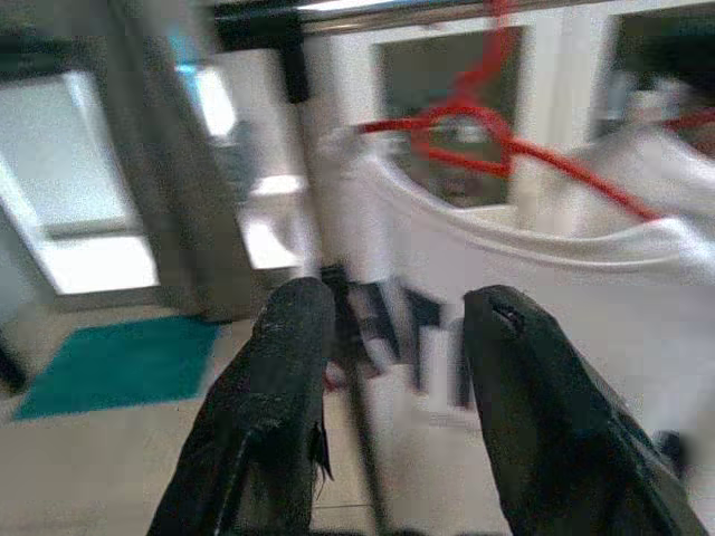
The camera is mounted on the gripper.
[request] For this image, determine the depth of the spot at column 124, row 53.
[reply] 35.7 inches.
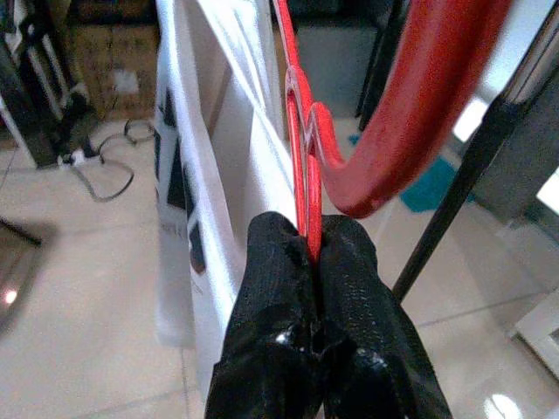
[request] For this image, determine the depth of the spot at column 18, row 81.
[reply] 44.0 inches.
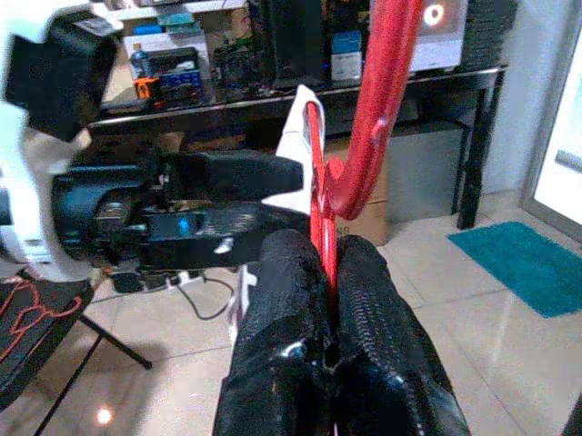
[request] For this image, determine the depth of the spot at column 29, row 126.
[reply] 5.0 inches.
